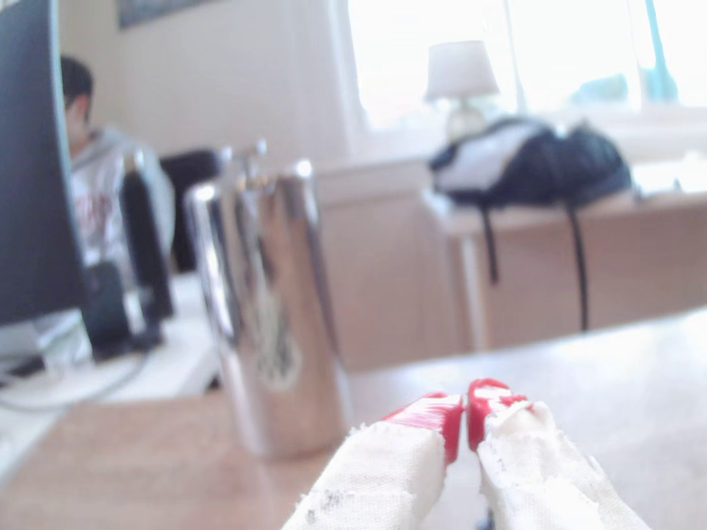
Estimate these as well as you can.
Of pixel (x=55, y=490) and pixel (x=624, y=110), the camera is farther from pixel (x=624, y=110).
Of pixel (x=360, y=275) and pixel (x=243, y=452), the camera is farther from pixel (x=360, y=275).
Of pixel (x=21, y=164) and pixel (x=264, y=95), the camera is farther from pixel (x=264, y=95).
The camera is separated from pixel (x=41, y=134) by 23.3 inches.
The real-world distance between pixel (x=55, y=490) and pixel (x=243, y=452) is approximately 7.2 inches.
